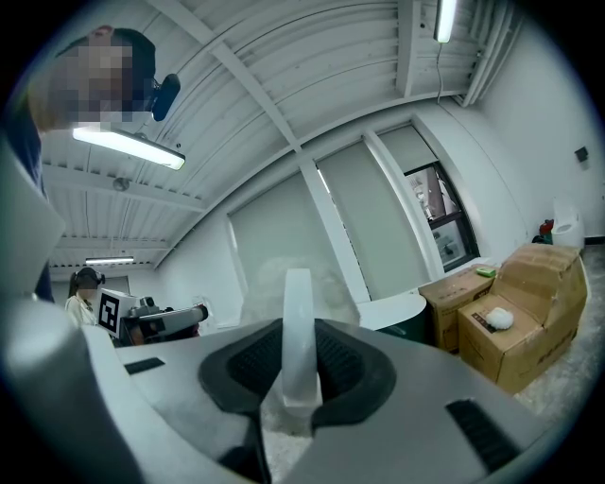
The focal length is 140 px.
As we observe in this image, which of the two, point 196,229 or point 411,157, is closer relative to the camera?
point 411,157

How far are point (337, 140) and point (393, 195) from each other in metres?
0.985

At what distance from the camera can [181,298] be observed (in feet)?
8.809

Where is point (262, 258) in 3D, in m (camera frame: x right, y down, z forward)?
(-0.600, 0.201, 2.064)

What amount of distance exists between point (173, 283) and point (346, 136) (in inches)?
184.53

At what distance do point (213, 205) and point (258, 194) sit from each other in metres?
0.797

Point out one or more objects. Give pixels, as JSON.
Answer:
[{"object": "pale translucent handle", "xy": [298, 332]}]

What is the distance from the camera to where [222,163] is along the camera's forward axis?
1.629 m

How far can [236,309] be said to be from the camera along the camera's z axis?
2048 millimetres

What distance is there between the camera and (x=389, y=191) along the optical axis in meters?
1.523

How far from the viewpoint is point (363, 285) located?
149.6 cm

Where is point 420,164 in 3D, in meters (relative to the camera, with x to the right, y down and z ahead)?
(1.504, -1.041, 1.385)

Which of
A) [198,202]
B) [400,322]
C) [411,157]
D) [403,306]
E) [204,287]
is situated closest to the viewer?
[400,322]

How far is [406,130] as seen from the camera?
141.3cm

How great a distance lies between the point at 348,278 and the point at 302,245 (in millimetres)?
702

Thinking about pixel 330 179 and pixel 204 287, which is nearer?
pixel 330 179

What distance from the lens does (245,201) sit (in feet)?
7.167

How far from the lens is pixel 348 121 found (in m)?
1.499
